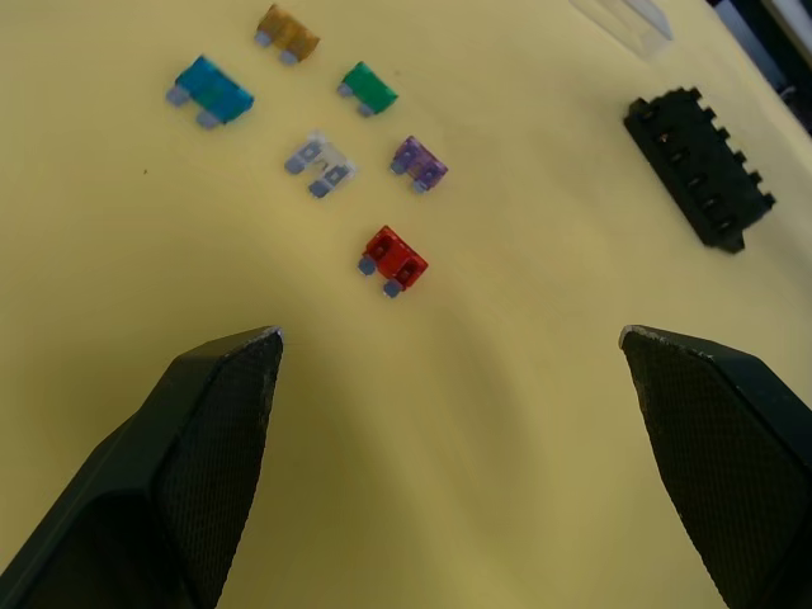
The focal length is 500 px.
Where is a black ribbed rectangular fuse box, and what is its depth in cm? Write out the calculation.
Position in the image: (699, 166)
Endpoints: (656, 96), (744, 228)
Size in pixels = sqrt((744 - 656)^2 + (228 - 96)^2) = 159 px
Real size: about 9.0 cm
Distance = focal length * real size / size in pixels = 500 * 9.0 / 159 = 28.3 cm
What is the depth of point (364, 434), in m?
0.121
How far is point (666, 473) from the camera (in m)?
0.085
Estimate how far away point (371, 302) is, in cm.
14.2
